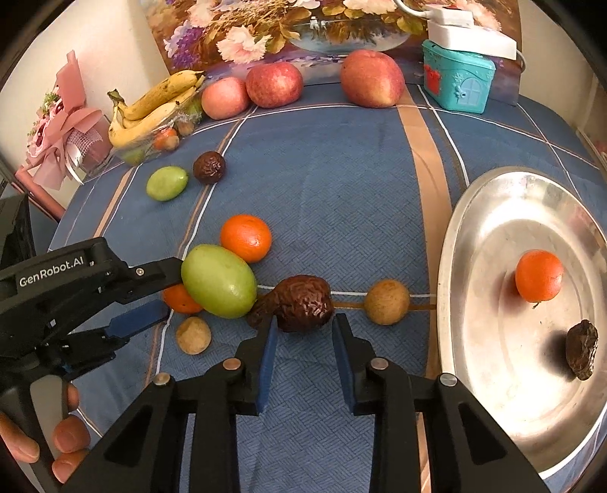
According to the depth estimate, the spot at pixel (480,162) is 150 millimeters from the camera.
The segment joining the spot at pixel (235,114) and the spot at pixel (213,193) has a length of 157 millimeters.
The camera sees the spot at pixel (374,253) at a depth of 148 millimeters.
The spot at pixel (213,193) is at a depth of 210 millimeters.
